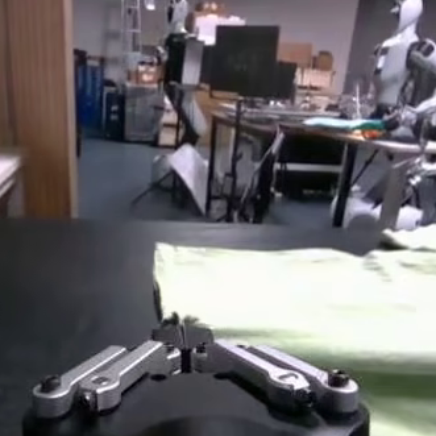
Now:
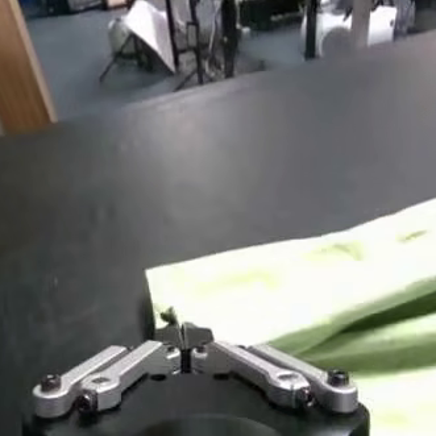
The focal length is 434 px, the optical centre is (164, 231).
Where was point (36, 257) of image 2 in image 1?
out of view
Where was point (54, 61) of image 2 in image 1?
[96, 176]
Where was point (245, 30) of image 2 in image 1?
[278, 195]
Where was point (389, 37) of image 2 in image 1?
hidden
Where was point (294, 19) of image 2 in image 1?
[325, 196]
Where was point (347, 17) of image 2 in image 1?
[375, 206]
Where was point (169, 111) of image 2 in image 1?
[192, 236]
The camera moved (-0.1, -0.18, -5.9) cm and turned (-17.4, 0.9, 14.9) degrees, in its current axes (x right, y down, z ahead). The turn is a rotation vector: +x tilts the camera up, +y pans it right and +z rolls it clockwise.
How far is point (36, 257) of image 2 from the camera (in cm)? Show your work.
In image 1: out of view, so can't triangulate
Depth ≈ 39.0 cm
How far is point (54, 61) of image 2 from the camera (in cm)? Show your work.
In image 1: (96, 176)
Lens distortion: small
Without the rotation = (96, 176) rotated by (17.4, -0.9, -14.9) degrees = (52, 56)
Parallax in y = 56 − 61 = -5 px, too small to triangulate
Depth ≈ 397.7 cm
